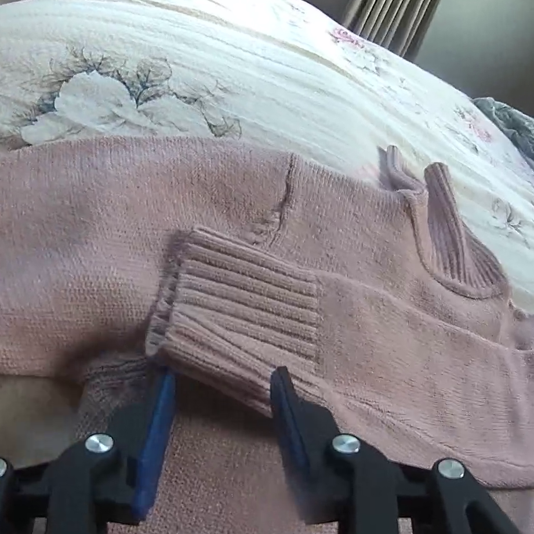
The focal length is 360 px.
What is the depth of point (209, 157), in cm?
20.7
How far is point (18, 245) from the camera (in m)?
0.145
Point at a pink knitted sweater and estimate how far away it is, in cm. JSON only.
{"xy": [231, 263], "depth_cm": 16.9}
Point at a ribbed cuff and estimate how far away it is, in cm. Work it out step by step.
Location: (235, 315)
Edge pixels: (162, 287), (316, 355)
Span in the image = sqrt((316 - 162)^2 + (355 - 287)^2) = 168 px
Physical span: about 8.0 cm
Distance from the camera = focal length * physical span / span in the image = 360 * 8.0 / 168 = 17.1 cm
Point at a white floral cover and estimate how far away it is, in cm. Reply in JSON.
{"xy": [125, 48], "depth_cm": 26.5}
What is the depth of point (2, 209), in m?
0.156
